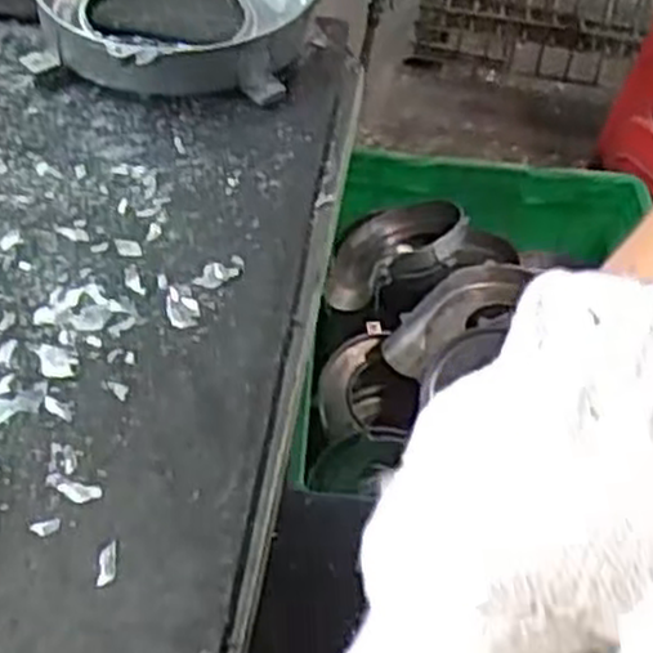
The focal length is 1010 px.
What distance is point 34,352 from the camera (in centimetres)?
36.2

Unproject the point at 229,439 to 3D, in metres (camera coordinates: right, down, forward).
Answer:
(-0.033, 0.038, 0.343)

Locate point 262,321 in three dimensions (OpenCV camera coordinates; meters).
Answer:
(-0.024, -0.002, 0.383)

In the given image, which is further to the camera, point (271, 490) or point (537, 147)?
point (537, 147)

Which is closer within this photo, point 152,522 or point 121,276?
point 152,522

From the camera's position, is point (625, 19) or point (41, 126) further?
point (625, 19)

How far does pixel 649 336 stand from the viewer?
20.8 centimetres

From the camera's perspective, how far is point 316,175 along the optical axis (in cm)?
44.9

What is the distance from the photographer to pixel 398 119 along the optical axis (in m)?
1.591

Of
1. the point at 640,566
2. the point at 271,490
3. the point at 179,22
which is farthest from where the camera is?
the point at 179,22

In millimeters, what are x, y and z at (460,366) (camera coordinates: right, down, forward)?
(138, 41, 1039)

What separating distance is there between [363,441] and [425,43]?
772 millimetres

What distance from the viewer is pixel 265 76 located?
46.9 centimetres

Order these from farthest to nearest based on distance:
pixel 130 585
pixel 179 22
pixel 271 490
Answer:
pixel 179 22
pixel 271 490
pixel 130 585

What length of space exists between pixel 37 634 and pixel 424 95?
1.420m

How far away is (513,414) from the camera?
0.222 m

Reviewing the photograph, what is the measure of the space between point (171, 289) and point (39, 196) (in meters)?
0.078

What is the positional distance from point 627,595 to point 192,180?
29.5cm

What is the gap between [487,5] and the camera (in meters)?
1.580

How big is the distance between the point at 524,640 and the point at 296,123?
1.061ft

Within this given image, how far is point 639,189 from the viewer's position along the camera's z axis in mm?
1188

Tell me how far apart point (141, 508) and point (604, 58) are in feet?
4.647

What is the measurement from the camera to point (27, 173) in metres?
0.429
